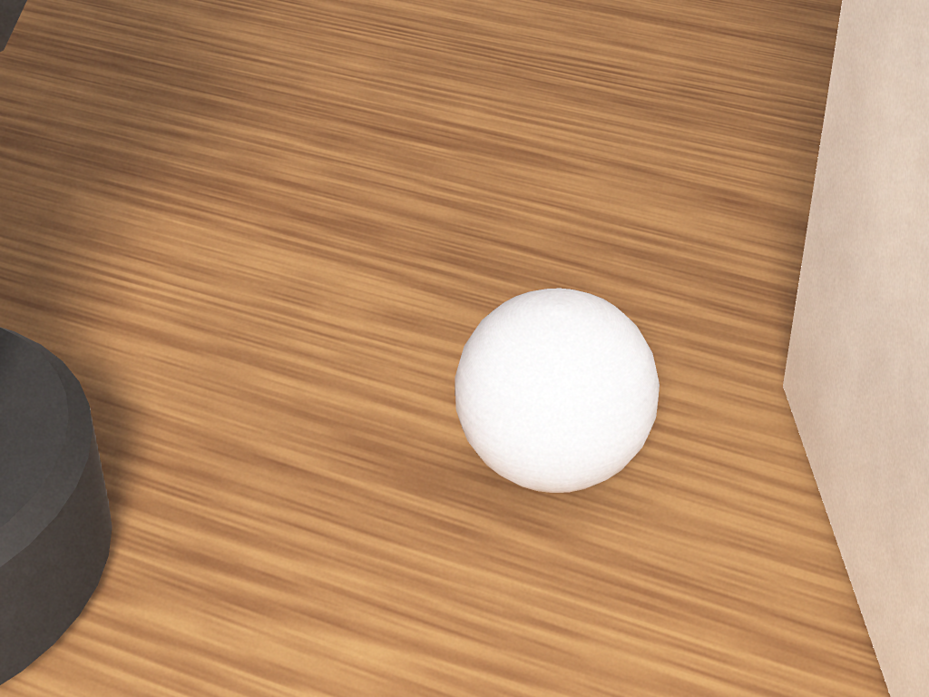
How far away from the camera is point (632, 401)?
317 millimetres

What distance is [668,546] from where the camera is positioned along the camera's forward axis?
0.326 m

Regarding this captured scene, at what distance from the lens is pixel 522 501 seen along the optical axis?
337mm

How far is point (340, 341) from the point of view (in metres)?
0.383

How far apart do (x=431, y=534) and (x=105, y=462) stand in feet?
0.252

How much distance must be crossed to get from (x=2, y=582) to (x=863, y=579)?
0.164 m

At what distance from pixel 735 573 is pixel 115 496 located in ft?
0.440

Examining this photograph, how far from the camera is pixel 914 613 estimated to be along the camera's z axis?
276 millimetres

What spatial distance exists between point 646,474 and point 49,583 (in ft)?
0.427

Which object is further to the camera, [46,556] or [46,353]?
[46,353]

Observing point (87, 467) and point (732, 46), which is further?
point (732, 46)

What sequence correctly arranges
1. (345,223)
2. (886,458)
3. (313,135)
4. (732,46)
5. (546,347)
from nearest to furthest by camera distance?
(886,458) → (546,347) → (345,223) → (313,135) → (732,46)

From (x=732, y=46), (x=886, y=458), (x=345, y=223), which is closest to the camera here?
(x=886, y=458)

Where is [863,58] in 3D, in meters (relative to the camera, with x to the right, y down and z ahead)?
(0.075, -0.055, 0.293)

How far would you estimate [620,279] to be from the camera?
0.403 m

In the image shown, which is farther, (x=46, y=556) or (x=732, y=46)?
(x=732, y=46)

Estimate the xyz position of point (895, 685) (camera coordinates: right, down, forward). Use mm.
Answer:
(80, 63, 288)

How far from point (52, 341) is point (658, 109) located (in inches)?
7.79

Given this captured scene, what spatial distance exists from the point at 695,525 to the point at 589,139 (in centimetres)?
16.3

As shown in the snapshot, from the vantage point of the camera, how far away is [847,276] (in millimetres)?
309

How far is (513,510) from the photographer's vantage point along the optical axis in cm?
33.5

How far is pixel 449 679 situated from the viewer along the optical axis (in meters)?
0.298

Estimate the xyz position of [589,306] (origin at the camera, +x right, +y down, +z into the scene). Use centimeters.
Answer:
(2.6, -0.9, 32.2)
